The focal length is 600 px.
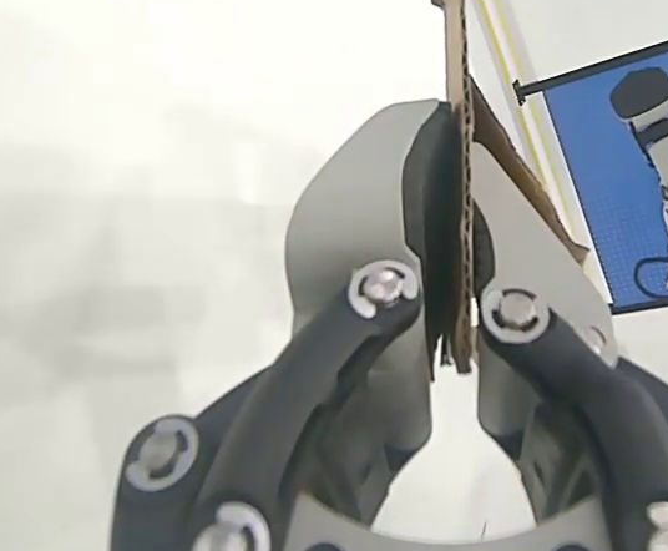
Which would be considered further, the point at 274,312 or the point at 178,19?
the point at 274,312

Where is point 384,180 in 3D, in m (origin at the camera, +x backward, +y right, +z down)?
(-0.108, 0.009, -0.017)

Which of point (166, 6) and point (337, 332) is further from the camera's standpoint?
point (166, 6)

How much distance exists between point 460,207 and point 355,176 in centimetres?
2.1

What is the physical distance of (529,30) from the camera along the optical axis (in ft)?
9.883

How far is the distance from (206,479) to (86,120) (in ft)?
0.808

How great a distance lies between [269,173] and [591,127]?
10.566ft

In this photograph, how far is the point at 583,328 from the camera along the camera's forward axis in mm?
85

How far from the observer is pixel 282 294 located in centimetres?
38.7

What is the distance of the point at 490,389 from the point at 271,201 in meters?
0.309

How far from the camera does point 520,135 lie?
312.6 centimetres

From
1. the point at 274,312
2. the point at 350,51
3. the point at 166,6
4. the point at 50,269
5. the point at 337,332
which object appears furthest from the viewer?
the point at 350,51

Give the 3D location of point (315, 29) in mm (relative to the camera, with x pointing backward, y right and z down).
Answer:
(-458, -18, -192)

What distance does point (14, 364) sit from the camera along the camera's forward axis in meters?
0.250

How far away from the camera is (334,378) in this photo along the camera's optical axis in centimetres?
8.4

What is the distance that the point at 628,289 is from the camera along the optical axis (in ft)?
11.650

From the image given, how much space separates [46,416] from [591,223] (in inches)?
142.41

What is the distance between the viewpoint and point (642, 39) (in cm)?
273.5

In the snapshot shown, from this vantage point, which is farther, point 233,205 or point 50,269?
point 233,205

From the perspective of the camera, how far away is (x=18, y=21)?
0.853 ft

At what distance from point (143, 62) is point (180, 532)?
287mm

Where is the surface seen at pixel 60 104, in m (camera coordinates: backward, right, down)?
(-0.274, -0.118, -0.074)

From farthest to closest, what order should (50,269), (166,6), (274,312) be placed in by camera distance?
(274,312)
(166,6)
(50,269)
